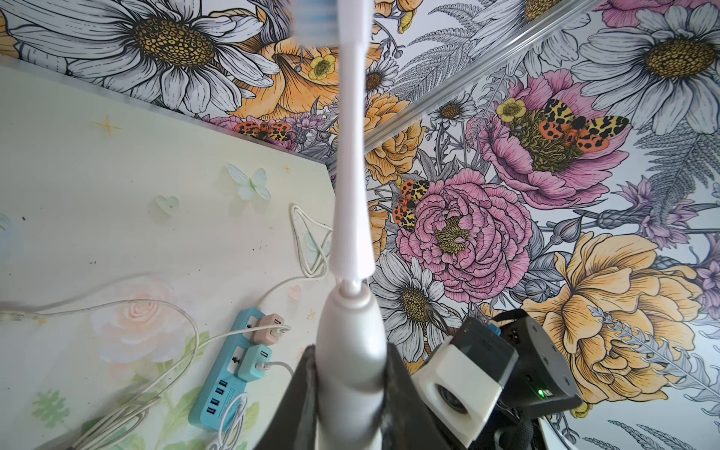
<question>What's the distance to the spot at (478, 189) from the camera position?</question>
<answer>It's 690 millimetres away.</answer>
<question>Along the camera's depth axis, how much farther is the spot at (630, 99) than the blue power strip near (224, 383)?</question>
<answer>The gap is 164 millimetres.</answer>
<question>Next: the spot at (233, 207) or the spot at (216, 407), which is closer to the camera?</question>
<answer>The spot at (216, 407) is nearer the lens.</answer>
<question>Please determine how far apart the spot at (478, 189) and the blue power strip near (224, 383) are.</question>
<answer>Roughly 689 millimetres.</answer>
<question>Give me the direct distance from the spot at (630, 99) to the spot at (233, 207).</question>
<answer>About 862 millimetres.</answer>
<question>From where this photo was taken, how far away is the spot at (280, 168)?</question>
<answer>That's 692 millimetres.</answer>
